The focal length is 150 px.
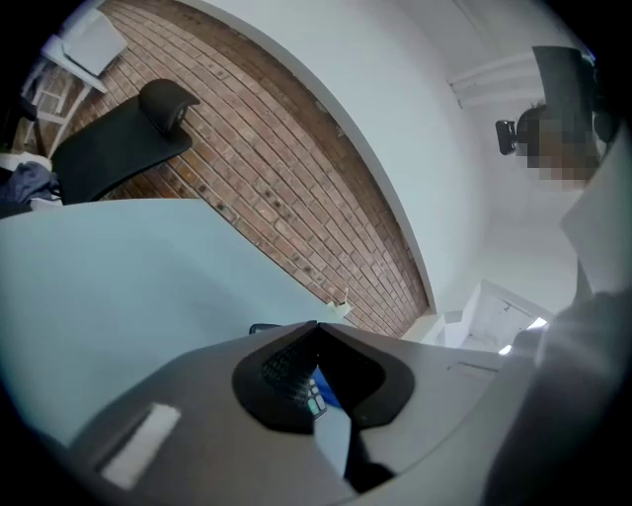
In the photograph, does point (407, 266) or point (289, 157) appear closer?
point (289, 157)

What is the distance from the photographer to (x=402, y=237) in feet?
3.174

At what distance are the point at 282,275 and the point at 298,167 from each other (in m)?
0.496

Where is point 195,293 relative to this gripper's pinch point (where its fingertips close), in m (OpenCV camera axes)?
(-0.198, 0.013, 0.084)

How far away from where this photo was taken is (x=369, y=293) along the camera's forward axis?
1.008 m

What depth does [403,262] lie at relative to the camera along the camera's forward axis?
1.048 m

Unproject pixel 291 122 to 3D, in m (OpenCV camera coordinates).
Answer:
(-0.104, -0.580, 0.543)

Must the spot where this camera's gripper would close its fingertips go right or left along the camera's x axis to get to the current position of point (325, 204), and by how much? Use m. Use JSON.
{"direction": "right", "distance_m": 0.043}

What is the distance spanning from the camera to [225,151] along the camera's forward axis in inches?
19.62

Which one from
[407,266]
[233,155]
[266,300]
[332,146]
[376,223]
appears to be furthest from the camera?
[407,266]

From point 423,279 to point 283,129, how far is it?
1431 millimetres

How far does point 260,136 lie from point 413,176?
78.5 cm

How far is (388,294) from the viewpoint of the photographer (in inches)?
43.10

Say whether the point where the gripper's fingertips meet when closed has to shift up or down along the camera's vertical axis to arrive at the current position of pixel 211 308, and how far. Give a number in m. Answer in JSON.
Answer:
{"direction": "down", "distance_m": 0.039}

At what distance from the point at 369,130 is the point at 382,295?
42.19 inches

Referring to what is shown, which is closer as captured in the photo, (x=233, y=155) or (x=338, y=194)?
(x=233, y=155)

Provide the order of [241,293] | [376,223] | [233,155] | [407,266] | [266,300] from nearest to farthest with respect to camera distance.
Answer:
[241,293], [266,300], [233,155], [376,223], [407,266]

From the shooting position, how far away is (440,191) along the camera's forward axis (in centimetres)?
78.5

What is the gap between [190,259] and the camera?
0.236 metres

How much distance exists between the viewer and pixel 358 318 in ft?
3.470

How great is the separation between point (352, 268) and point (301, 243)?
0.357m

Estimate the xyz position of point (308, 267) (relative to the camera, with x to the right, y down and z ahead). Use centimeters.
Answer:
(-3.4, 8.6, 78.3)

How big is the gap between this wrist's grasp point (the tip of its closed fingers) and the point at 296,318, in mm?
359

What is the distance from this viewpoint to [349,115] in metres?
0.486

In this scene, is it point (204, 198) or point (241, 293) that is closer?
point (241, 293)

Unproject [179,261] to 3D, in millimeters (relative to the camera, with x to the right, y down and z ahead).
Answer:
(-237, 18, 207)
